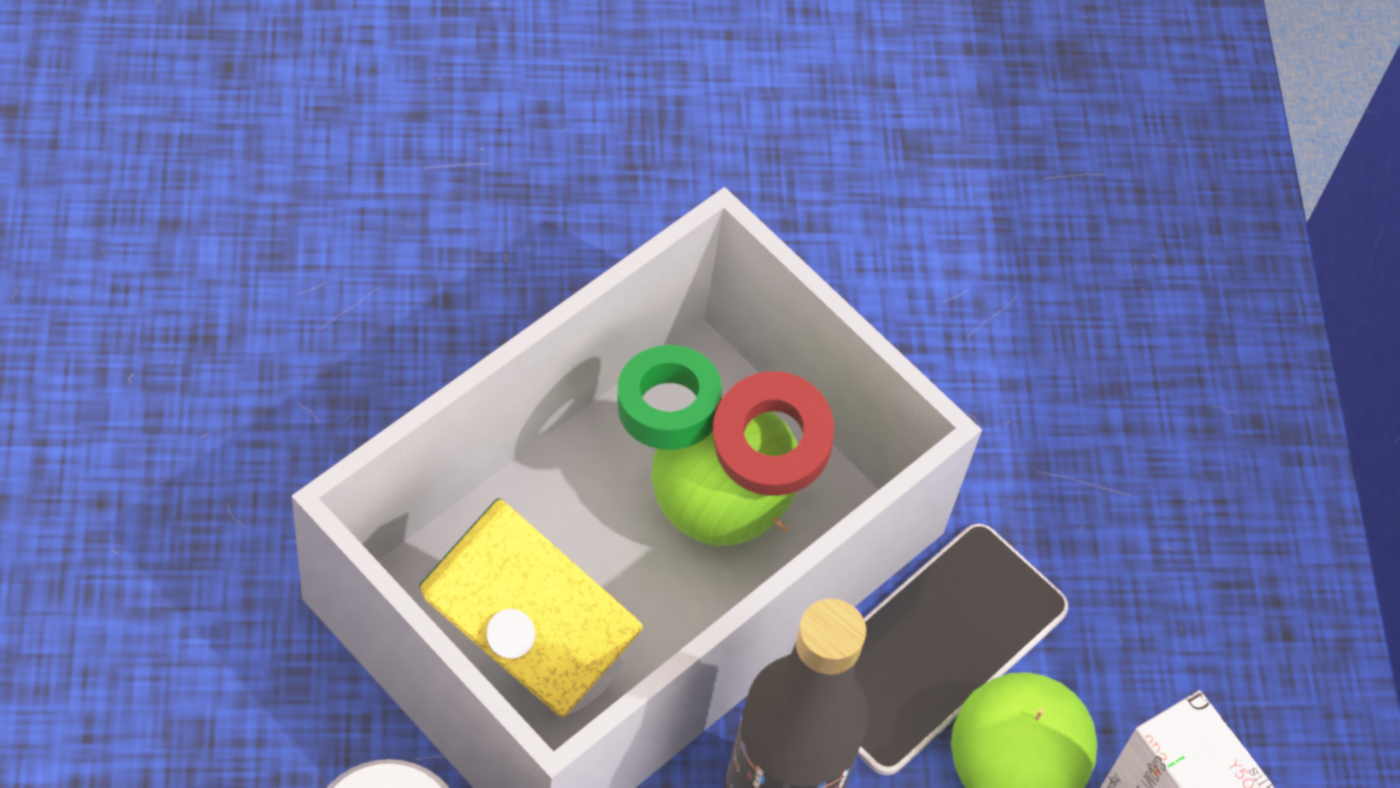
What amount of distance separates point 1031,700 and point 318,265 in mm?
493

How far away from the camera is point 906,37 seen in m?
1.641

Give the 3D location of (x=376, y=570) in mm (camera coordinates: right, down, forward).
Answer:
(-161, 88, 1288)

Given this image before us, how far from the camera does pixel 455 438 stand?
1.377 meters

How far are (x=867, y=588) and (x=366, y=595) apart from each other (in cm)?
28.8

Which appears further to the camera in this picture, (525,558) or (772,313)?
(772,313)

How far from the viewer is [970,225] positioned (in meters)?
1.572

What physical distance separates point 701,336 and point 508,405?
160 mm

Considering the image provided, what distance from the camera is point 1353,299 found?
1868 millimetres

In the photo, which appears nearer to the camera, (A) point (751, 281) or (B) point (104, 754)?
(B) point (104, 754)

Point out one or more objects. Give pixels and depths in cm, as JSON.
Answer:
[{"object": "phone", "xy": [948, 641], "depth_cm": 142.0}]

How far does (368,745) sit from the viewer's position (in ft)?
4.490

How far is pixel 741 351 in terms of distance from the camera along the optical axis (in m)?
1.504

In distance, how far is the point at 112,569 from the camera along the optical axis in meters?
1.406

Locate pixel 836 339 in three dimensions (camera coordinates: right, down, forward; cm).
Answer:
(7.4, -3.0, 140.5)

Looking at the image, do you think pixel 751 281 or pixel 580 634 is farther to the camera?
pixel 751 281

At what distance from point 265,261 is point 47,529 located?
0.209 meters

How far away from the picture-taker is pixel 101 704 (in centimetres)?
136.7
